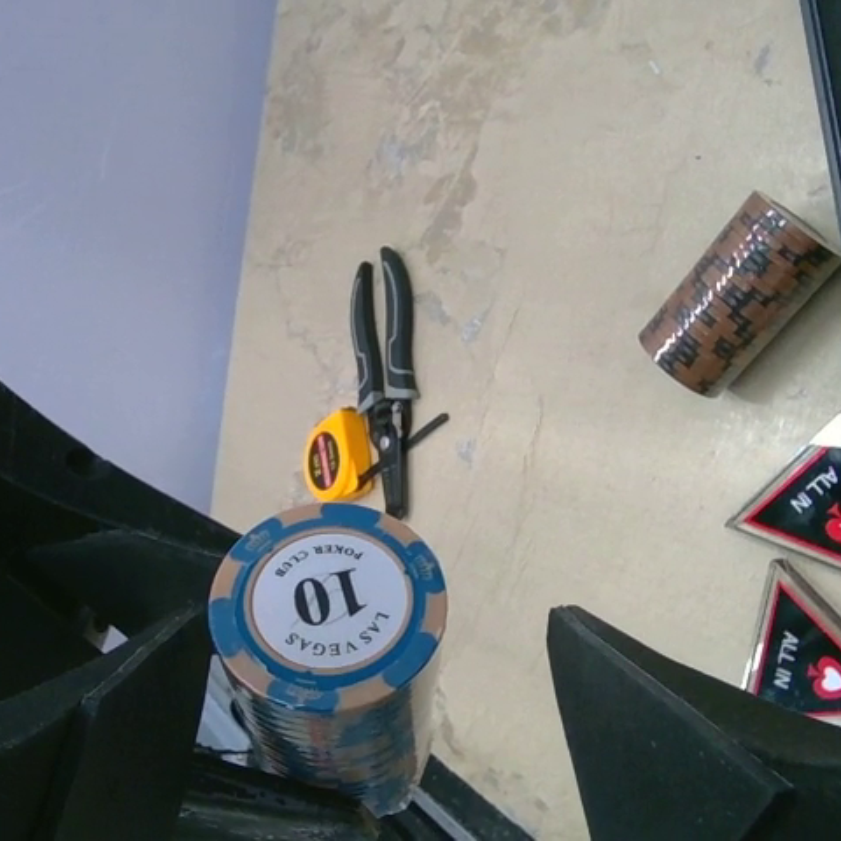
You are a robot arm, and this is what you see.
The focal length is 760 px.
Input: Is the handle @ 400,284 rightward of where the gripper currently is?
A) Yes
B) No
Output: A
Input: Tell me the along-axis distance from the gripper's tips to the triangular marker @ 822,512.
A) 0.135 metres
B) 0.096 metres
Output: B
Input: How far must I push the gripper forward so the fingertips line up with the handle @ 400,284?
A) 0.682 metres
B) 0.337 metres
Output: B
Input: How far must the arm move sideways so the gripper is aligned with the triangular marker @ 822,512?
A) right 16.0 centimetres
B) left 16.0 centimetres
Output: A
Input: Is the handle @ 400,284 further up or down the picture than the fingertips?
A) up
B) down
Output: A
